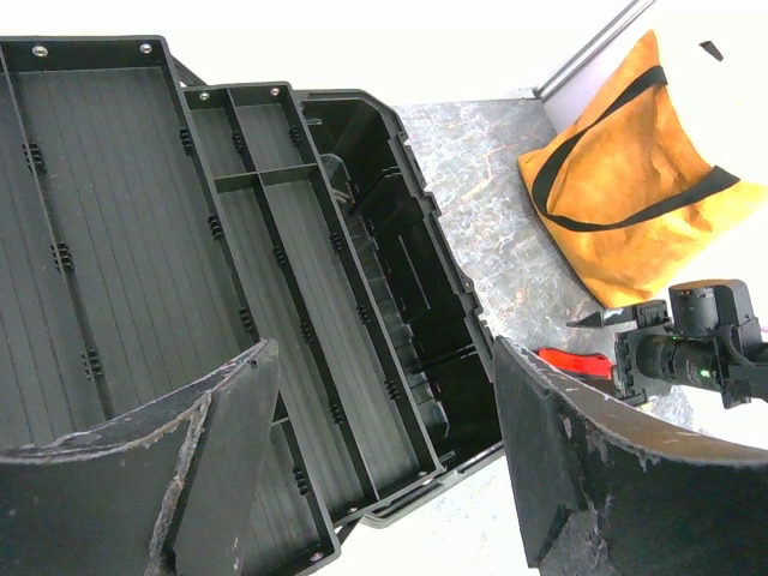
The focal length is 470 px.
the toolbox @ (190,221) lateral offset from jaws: left: 5.4 in
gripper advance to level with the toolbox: 6.5 in
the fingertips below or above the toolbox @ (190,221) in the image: below
